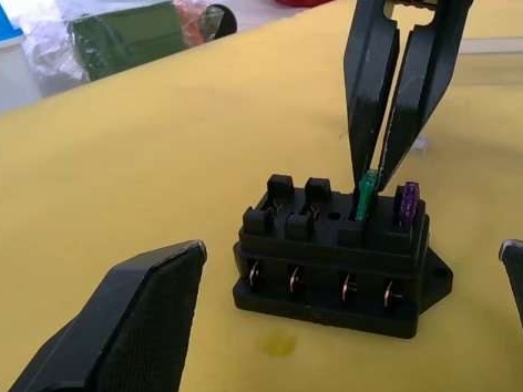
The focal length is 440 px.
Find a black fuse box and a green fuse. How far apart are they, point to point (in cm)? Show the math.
Black fuse box: pixel (314, 265), depth ≈ 14.6 cm
Green fuse: pixel (368, 185), depth ≈ 14.7 cm
Gap in the image plane ≈ 3.2 cm
Depth gap = 14.7 - 14.6 = 0.1 cm
Straight-line distance = sqrt(gap in the image plane^2 + depth gap^2) = sqrt(3.2^2 + 0.1^2) = 3.2 cm
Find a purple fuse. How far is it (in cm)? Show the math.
Pixel: (409, 199)
Edges: (404, 226), (413, 183)
Size in the image = sqrt((413 - 404)^2 + (226 - 183)^2) = 44 px
Actual size ≈ 1.4 cm
Depth = focal length * actual size / size in the image = 440 * 1.4 / 44 = 14.0 cm
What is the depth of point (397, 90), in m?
0.137
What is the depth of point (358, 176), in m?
0.156
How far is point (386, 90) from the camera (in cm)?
13.9
